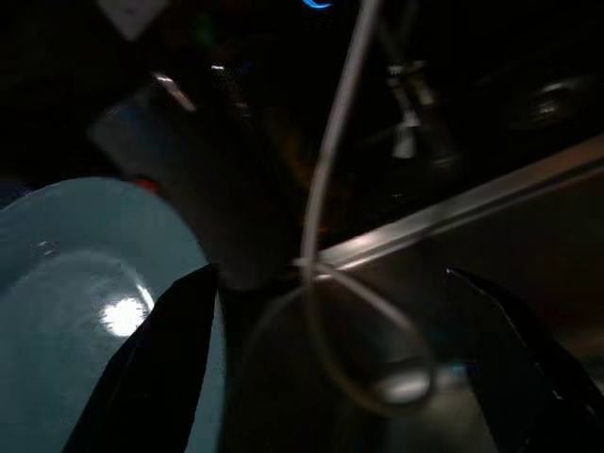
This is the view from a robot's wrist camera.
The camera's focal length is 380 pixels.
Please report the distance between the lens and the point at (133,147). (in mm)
About 368 millimeters
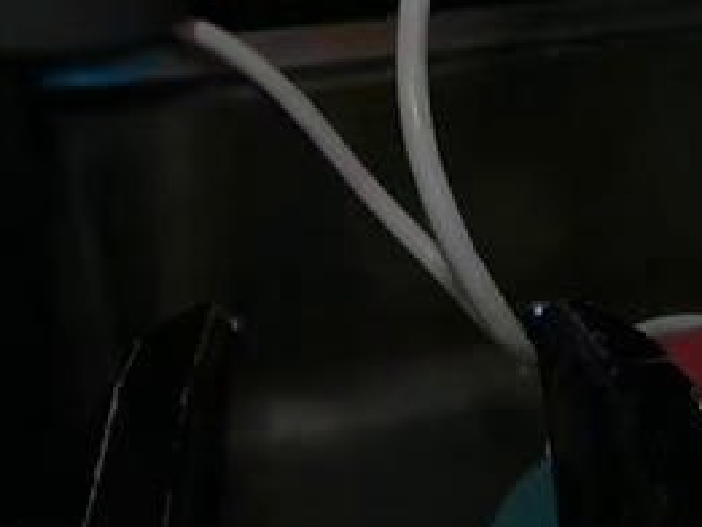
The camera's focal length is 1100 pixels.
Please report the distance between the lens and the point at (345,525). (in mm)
About 475 millimeters
